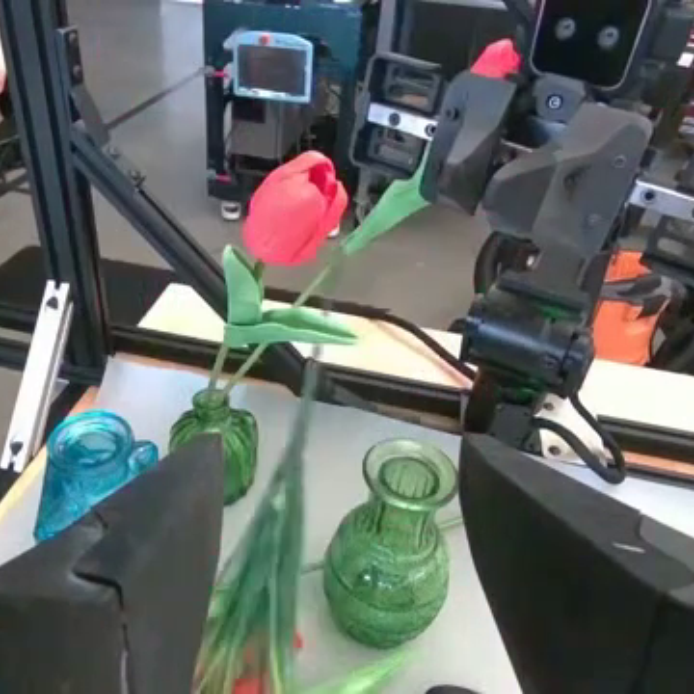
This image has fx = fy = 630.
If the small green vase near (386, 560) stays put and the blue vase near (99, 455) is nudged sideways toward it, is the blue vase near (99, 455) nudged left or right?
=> right
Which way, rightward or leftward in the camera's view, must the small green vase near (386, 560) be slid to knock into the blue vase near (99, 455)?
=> leftward
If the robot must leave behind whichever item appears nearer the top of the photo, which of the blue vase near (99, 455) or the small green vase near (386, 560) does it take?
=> the small green vase
